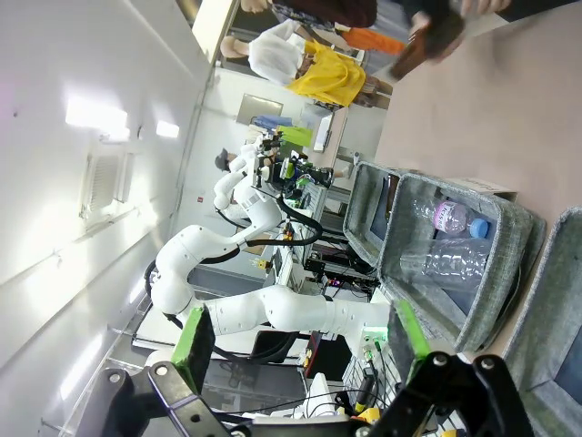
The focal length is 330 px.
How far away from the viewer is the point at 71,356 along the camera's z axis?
8.216ft

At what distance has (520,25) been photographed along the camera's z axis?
1.362 feet

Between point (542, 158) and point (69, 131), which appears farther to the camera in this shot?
point (69, 131)

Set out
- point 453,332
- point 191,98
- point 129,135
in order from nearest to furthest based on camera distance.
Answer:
1. point 453,332
2. point 129,135
3. point 191,98

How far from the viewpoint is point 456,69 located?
2.085ft

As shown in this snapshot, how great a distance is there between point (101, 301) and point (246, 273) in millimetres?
3028

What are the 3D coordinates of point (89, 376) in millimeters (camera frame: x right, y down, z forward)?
(-2222, 1669, 2861)

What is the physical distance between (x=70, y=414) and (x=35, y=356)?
890mm

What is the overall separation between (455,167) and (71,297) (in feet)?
9.960

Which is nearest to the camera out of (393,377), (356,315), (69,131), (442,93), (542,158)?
(542,158)

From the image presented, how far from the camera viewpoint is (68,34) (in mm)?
1643

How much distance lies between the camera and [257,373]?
3.733 metres

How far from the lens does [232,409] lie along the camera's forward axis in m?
3.187

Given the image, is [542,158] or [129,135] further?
[129,135]

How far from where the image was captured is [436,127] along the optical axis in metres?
0.706

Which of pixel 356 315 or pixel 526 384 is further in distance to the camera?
pixel 356 315

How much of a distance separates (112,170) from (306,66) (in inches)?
83.36

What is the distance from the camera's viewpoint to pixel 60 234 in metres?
2.191

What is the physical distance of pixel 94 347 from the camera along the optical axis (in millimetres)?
3020

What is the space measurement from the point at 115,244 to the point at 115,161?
0.949 meters

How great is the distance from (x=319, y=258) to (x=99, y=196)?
7.014ft

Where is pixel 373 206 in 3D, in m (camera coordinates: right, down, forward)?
(0.244, -0.055, 0.964)

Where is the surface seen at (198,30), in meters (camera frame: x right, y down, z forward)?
(-1.520, -3.170, 4.588)
